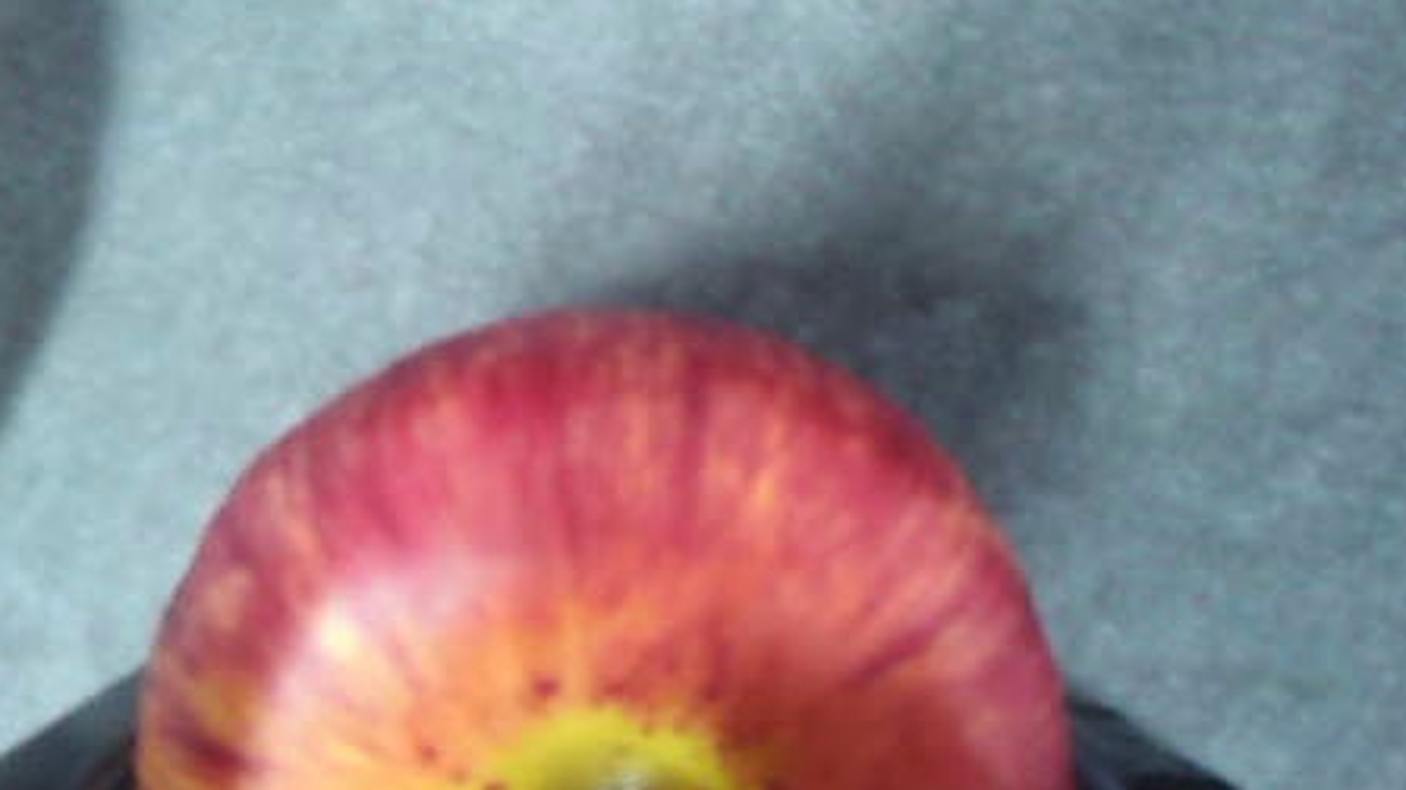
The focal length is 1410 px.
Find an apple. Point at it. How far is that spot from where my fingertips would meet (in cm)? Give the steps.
Where the fingertips would meet: at (596, 663), depth ≈ 13.4 cm
Apple: at (605, 684), depth ≈ 9.4 cm
Forward = object depth − fingertip depth = 9.4 − 13.4 = -4.0 cm
Right of the fingertips ≈ 0.1 cm
Down from the fingertips ≈ -0.6 cm
Total distance = √(forward² + right² + down²) = √((-4.0)² + 0.1² + (-0.6)²) = 4.0 cm
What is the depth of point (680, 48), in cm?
15.4
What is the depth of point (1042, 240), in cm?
15.0
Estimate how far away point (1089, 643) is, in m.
0.149
